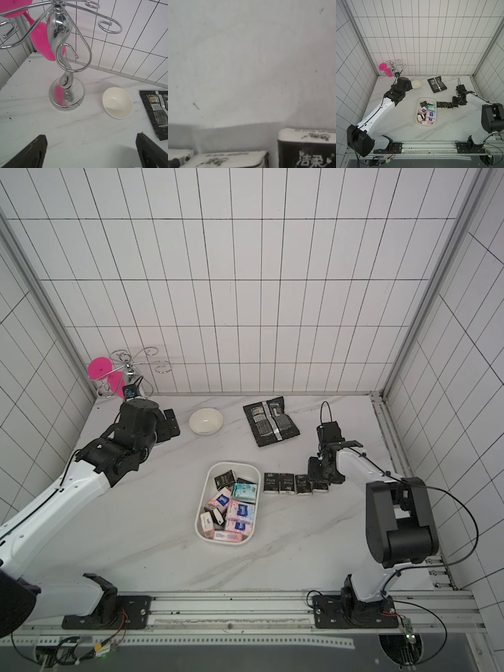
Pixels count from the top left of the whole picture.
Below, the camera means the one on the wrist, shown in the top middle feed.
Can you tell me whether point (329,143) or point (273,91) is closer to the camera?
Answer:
Point (329,143).
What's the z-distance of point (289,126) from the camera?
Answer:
11.9 cm.
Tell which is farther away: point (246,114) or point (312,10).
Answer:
Point (246,114).
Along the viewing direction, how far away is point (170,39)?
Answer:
13.6 cm.
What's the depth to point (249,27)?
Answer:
11.9 cm.
